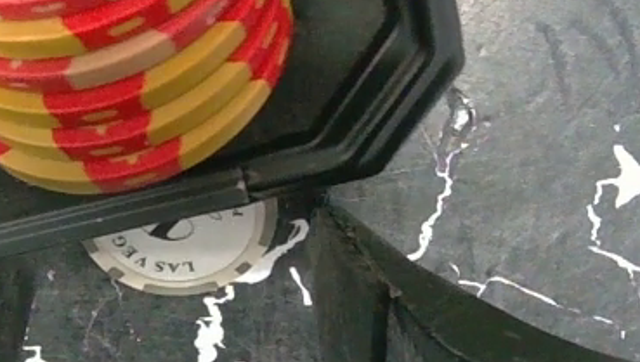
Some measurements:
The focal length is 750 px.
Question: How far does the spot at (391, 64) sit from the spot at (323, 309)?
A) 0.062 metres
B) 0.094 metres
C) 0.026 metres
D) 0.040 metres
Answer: A

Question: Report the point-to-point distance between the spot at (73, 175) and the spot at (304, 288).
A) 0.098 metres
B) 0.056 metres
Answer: A

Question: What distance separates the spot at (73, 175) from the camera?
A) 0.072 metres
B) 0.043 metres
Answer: A

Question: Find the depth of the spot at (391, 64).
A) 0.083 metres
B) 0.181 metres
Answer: A

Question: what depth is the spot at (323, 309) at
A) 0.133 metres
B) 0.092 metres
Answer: A

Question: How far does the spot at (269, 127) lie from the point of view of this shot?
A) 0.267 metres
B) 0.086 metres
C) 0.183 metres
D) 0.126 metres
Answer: B

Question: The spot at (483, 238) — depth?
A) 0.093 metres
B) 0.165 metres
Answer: B

